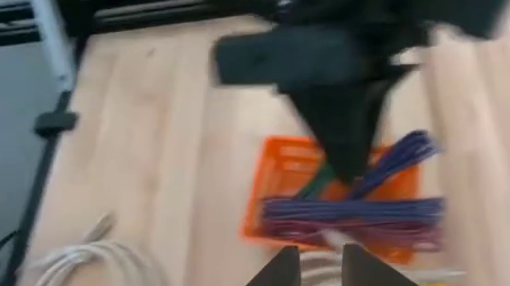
What's the distance between the gripper's fingertips and the orange basket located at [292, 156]?
Answer: 28.7 centimeters
